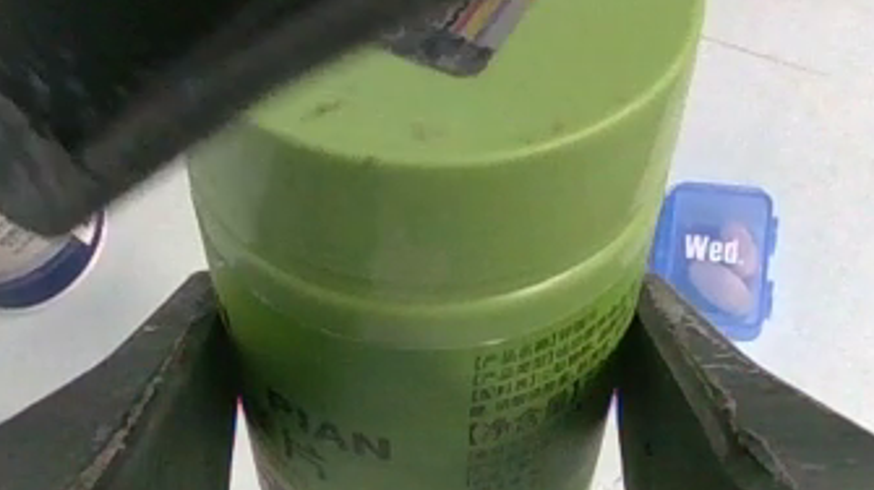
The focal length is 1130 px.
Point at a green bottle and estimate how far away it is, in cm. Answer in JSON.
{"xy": [426, 196], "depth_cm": 8.8}
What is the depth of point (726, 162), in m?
0.327
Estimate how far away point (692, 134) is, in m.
0.332
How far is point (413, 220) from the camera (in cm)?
9.0
